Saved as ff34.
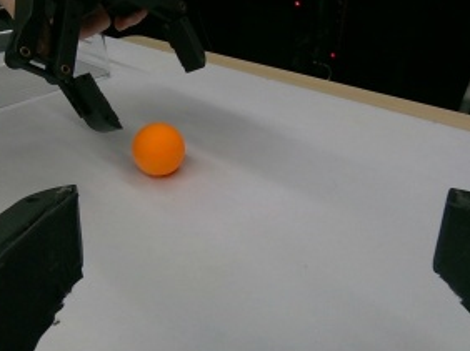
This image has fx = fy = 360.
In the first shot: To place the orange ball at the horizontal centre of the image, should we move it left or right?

right

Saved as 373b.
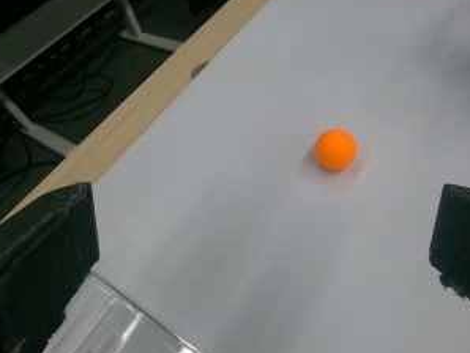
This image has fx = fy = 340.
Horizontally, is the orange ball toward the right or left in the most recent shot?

right

